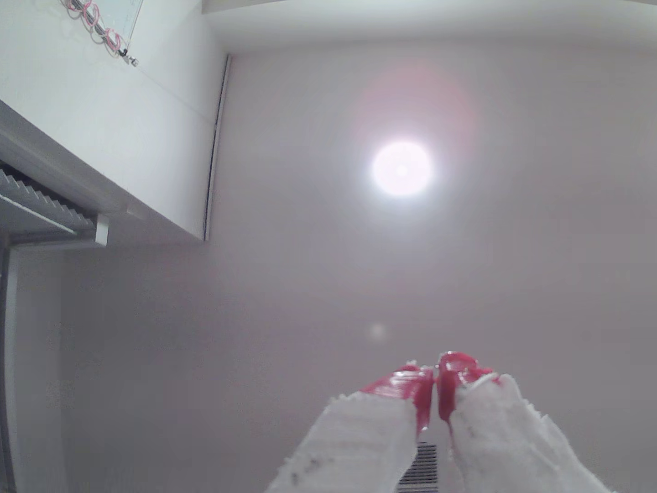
- Checking: how far is the point at (190, 43) from my camera right now? Measure in centimetres. Format: JSON
- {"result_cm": 78.4}
- distance from camera to the point at (610, 130)? Measure in centimetres. Format: JSON
- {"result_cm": 80.5}
- The point at (73, 280): less than 200 cm from camera? Format: JSON
- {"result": true}
- Camera-to-point at (342, 71) range? Measure in centimetres. Format: JSON
- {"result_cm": 93.2}
- Report the depth value at the point at (217, 294). Measure in centimetres. Format: JSON
- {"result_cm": 89.5}
- Need depth of the point at (157, 398) from the camera. Measure in centimetres. Format: JSON
- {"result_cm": 88.0}
- Let me know the depth of the point at (176, 316). Measure in centimetres. Format: JSON
- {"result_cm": 90.4}
